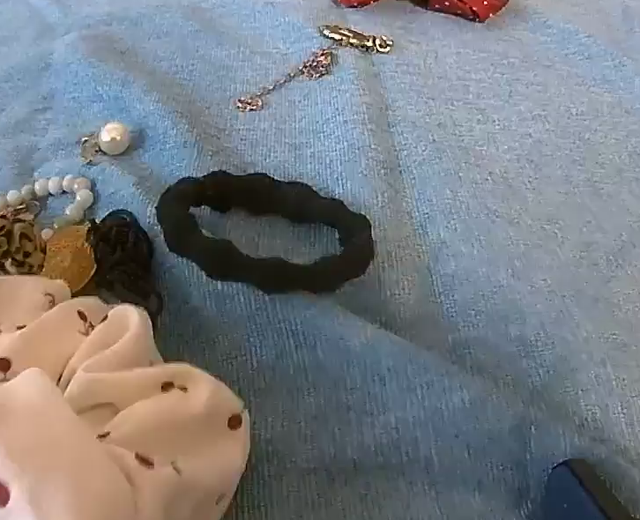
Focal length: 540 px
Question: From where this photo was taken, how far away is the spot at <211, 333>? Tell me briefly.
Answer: Estimated at 12.8 cm.

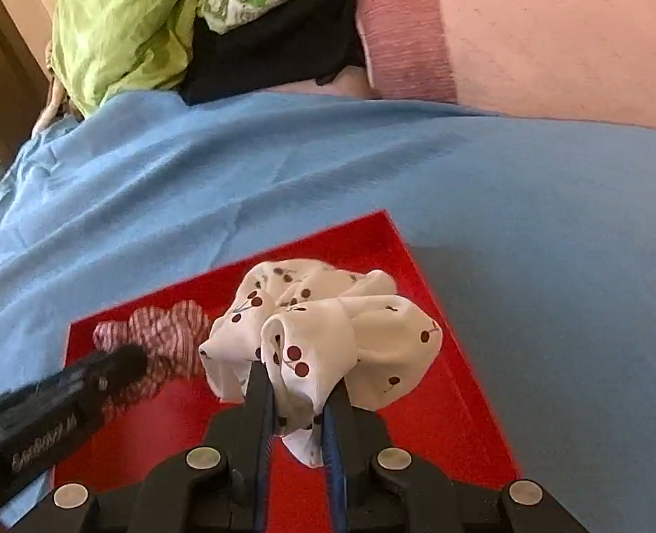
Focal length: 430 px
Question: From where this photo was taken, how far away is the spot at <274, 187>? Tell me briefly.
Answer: Estimated at 35.8 cm.

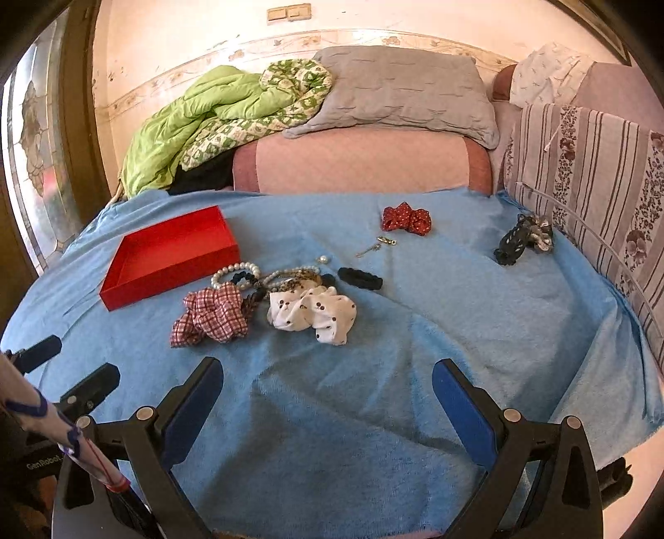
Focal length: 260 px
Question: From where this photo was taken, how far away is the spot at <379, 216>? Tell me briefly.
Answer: Estimated at 49.5 cm.

